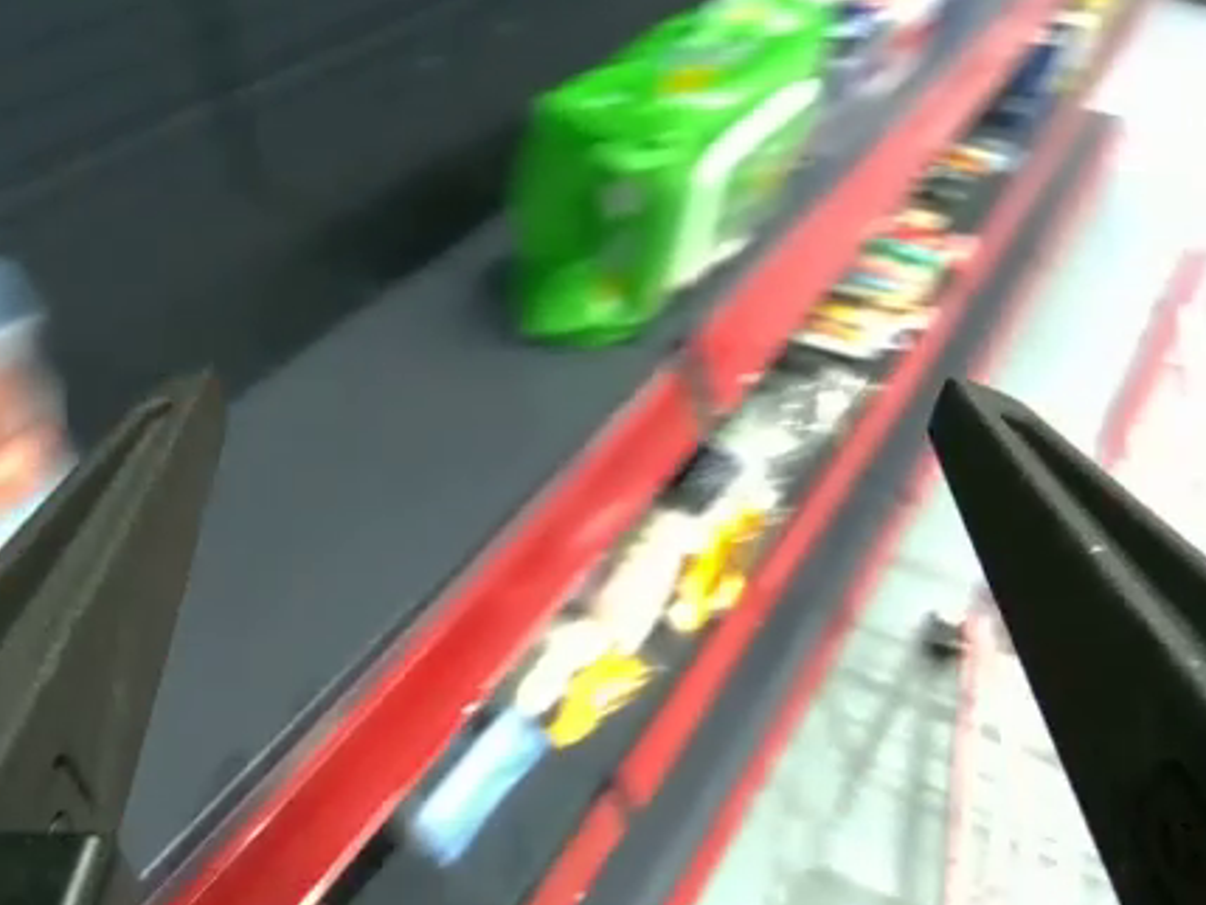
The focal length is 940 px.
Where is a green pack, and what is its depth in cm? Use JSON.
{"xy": [664, 144], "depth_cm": 36.2}
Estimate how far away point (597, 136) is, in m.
0.368
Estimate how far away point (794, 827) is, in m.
1.208
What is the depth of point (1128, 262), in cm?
210.0
